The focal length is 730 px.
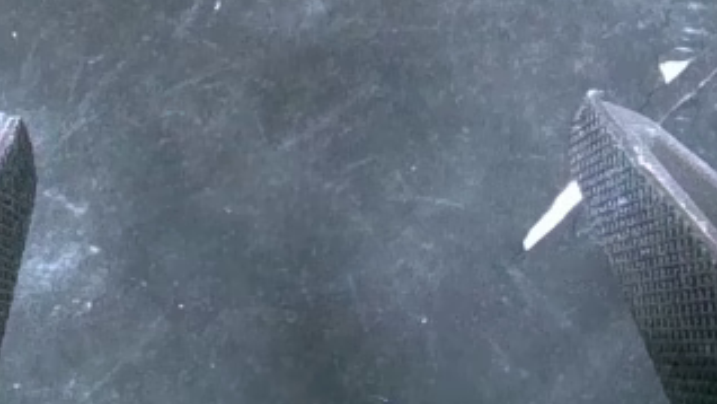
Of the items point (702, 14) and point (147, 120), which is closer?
point (147, 120)

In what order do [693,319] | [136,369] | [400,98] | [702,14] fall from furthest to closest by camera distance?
1. [702,14]
2. [400,98]
3. [136,369]
4. [693,319]

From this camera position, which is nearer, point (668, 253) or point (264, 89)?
point (668, 253)

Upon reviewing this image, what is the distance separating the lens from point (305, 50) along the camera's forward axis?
244 mm

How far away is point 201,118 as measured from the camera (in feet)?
0.78

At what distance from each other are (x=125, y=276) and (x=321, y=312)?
2.52 inches

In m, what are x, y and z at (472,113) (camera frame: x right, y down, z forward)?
(0.037, -0.030, 0.251)

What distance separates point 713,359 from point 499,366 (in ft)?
0.49

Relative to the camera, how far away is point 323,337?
233mm

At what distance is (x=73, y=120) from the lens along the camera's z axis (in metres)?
0.23

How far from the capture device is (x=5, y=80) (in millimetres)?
230

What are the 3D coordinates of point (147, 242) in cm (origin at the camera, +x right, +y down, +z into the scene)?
(-6.9, 1.3, 23.1)

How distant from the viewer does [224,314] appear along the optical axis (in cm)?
23.1

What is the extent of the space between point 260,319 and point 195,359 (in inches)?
0.95

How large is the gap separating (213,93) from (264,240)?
0.05m

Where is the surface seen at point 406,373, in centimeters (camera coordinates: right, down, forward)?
(1.4, 5.3, 23.6)

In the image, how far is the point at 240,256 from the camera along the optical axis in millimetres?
234

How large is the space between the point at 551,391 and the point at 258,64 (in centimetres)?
14.0

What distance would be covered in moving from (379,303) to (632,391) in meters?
0.08

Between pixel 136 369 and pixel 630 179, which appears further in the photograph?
pixel 136 369

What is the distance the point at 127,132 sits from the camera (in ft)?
0.77

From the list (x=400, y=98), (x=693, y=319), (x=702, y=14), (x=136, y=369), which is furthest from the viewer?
(x=702, y=14)

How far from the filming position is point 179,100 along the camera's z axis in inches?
9.36
